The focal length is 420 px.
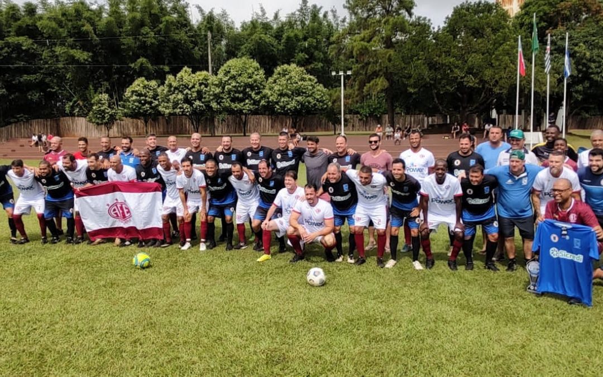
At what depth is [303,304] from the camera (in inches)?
221

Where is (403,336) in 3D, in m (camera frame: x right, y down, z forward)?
(1.15, 1.66, 4.75)

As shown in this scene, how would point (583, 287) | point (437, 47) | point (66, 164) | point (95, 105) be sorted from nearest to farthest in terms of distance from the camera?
point (583, 287) < point (66, 164) < point (437, 47) < point (95, 105)

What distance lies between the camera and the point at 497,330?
4.85 m

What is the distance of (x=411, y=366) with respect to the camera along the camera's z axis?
4.18 meters

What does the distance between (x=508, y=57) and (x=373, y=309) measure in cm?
3201

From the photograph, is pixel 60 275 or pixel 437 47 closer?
pixel 60 275

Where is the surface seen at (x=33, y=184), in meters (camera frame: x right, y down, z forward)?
(-5.63, -0.08, 8.91)

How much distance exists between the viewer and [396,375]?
4.06 metres

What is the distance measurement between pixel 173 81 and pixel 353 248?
1354 inches

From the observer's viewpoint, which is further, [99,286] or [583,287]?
[99,286]

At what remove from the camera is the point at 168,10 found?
4616cm

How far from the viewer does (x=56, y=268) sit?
7.30 metres

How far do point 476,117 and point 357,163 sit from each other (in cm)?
4826

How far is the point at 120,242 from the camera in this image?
8.78m

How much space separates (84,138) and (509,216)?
8.76 metres

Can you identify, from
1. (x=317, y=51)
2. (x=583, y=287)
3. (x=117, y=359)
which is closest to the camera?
(x=117, y=359)

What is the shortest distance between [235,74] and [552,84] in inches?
999

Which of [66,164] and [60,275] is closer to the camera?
[60,275]

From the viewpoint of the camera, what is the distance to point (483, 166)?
7.09 meters

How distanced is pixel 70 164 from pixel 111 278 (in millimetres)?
3235

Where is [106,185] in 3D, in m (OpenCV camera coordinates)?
(-4.02, -0.07, 8.76)

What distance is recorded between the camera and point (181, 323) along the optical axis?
516cm
